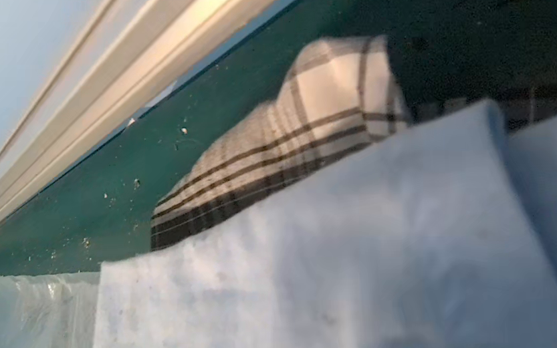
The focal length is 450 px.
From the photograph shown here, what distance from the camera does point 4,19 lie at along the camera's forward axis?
0.220m

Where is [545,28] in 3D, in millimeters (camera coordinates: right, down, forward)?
(73, -37, 142)

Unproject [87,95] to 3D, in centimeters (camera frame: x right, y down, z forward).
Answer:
(-8.8, -3.4, 19.7)

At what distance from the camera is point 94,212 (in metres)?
0.366

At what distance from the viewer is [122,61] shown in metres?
0.174

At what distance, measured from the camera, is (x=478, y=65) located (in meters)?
0.154

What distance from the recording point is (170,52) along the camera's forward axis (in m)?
0.163

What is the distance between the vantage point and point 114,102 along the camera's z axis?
19.7 cm

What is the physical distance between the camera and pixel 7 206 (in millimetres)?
360

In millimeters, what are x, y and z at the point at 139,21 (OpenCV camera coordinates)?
(-49, -49, 152)

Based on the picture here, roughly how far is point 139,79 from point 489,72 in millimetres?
124

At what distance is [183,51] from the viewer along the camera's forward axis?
162 mm

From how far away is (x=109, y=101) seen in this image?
0.644 ft
